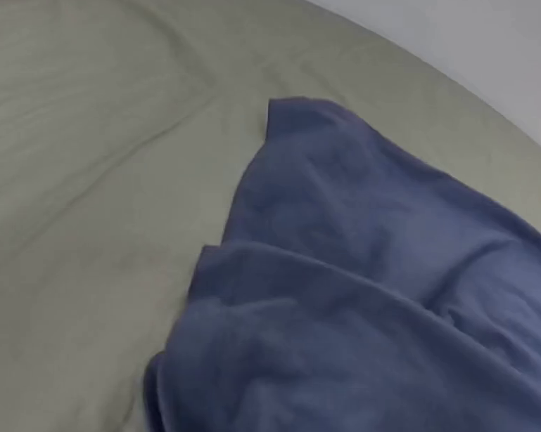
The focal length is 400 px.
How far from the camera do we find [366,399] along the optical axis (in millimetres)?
154

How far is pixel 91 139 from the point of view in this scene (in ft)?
0.738

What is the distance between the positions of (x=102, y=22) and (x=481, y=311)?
43.2 cm

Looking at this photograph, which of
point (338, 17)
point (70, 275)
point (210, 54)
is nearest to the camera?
point (70, 275)

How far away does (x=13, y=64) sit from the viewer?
27.0cm

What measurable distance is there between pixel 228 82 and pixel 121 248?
0.220 m

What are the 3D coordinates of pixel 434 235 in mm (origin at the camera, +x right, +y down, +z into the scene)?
(115, 9, 272)

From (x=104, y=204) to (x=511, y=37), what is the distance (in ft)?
3.465

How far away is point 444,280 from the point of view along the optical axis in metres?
0.239

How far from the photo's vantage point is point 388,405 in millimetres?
155

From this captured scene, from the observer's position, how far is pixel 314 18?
739mm

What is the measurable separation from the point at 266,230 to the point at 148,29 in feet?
0.996

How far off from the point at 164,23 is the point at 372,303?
392 mm

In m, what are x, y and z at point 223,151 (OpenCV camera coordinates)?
(-0.029, -0.043, 0.259)

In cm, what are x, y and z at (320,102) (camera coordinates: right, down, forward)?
(4.1, -9.6, 32.8)

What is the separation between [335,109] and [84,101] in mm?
187

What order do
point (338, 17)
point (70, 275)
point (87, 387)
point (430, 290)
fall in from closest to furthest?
1. point (87, 387)
2. point (70, 275)
3. point (430, 290)
4. point (338, 17)

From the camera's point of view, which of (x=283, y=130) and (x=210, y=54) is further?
(x=210, y=54)

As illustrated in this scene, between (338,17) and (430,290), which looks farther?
(338,17)

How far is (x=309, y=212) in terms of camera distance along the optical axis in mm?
235

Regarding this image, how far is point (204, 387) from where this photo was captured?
0.135 m

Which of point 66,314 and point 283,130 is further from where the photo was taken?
point 283,130

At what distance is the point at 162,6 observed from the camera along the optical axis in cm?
48.0
